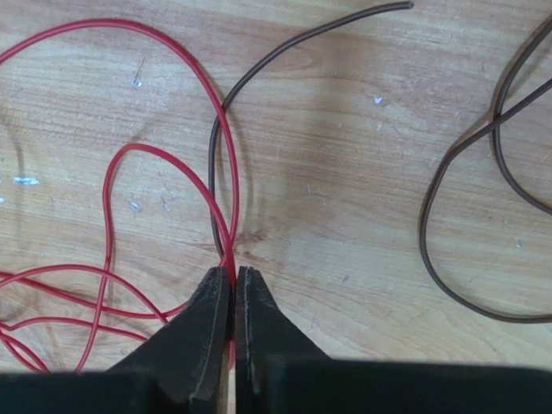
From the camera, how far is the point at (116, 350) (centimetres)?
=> 19.3 cm
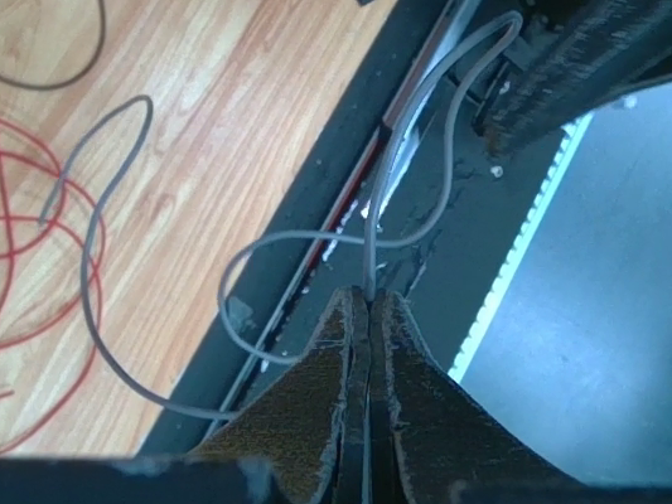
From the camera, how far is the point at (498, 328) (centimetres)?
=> 54.6 cm
